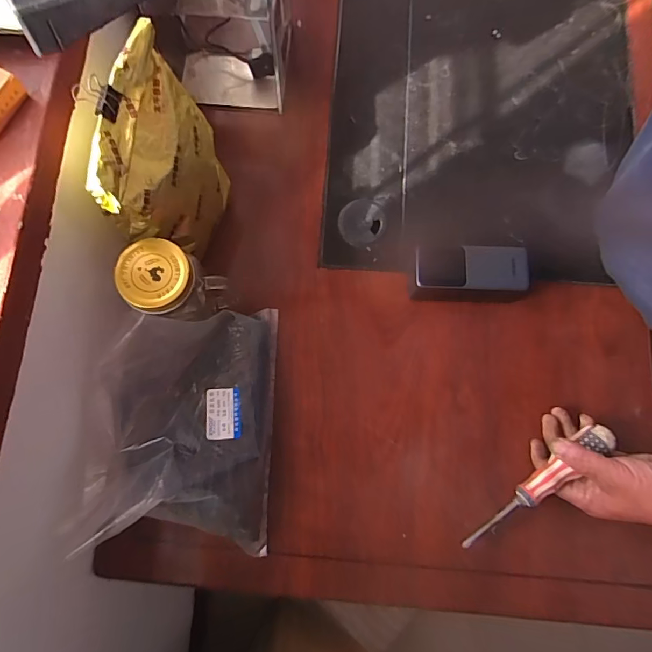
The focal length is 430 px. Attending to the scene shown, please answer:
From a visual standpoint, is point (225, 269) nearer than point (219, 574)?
No

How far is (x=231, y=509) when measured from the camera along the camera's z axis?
15.90 inches

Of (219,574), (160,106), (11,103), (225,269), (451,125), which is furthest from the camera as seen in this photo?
(451,125)

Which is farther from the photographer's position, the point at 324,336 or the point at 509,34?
the point at 509,34

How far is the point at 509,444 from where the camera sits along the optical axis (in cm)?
48.6

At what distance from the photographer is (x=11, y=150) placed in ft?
1.092

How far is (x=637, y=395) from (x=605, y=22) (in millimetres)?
514

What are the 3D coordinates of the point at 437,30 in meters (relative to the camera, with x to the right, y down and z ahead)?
(0.154, -0.410, 0.623)

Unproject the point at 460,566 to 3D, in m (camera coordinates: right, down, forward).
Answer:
(0.146, 0.264, 0.461)

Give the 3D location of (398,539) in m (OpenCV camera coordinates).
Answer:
(0.080, 0.236, 0.463)

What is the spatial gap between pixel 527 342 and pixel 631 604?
0.978 ft

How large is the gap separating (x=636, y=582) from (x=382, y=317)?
0.395 m

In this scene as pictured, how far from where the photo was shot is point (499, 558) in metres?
0.466

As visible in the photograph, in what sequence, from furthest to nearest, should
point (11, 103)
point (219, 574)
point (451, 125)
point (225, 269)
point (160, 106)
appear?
point (451, 125) > point (225, 269) > point (219, 574) > point (160, 106) > point (11, 103)

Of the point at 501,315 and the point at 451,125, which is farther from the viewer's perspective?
the point at 451,125

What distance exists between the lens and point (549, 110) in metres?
0.596

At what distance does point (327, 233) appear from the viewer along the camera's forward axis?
550 millimetres

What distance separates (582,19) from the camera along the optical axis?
2.068 feet

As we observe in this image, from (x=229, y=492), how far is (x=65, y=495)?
15.3cm

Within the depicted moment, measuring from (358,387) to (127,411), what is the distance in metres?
0.254

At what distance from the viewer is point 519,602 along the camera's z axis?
1.479 ft

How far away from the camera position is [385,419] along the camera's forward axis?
1.629ft

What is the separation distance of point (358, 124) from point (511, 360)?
1.208 ft
